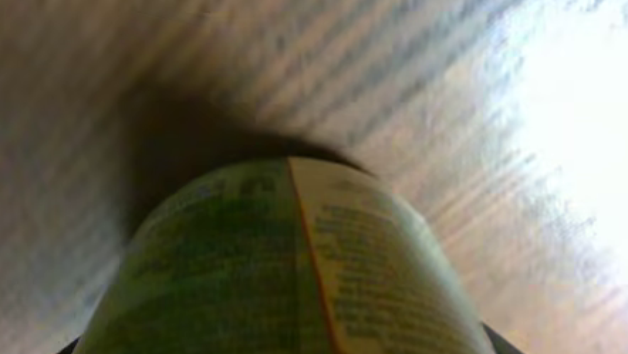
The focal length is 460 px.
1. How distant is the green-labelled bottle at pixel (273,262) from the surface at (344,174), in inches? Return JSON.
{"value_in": 1.2}
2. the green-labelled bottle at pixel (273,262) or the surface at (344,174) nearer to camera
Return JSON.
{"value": "green-labelled bottle at pixel (273,262)"}
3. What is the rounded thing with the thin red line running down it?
It looks like a rounded container with a printed label, though it's too blurry to tell what it holds.
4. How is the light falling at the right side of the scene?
As a bright white glare
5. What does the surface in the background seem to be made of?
It seems to be made of wood, or something with a wood-grain finish.
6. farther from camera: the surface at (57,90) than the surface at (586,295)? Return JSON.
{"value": false}
